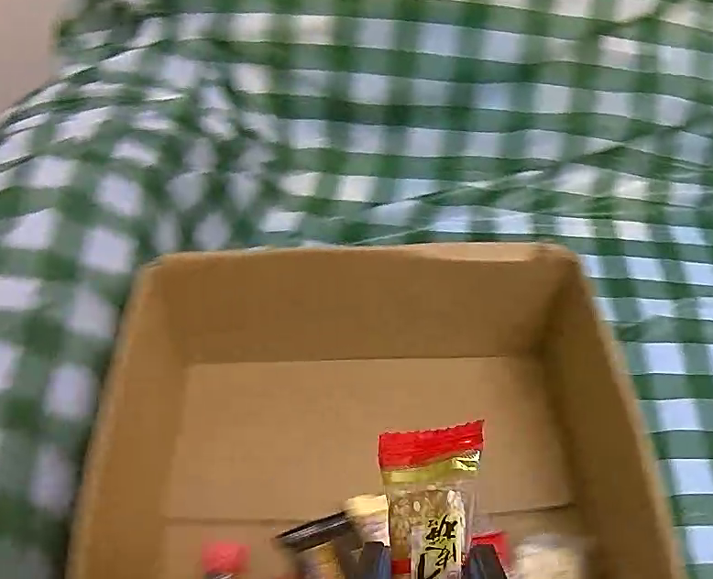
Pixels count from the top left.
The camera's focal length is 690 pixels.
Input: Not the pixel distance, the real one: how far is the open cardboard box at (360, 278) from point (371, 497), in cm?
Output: approx 14.1 cm
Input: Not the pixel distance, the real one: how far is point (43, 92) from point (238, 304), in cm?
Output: approx 30.8 cm
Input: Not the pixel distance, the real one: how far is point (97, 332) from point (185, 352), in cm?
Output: approx 8.8 cm
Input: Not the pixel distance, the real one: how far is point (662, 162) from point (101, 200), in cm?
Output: approx 52.6 cm
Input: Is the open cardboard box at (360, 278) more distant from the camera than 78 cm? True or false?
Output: false
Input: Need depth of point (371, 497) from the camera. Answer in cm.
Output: It's about 38.9 cm away.
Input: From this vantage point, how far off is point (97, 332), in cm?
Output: Its depth is about 40.6 cm.
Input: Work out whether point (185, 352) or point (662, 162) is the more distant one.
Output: The farther one is point (662, 162).
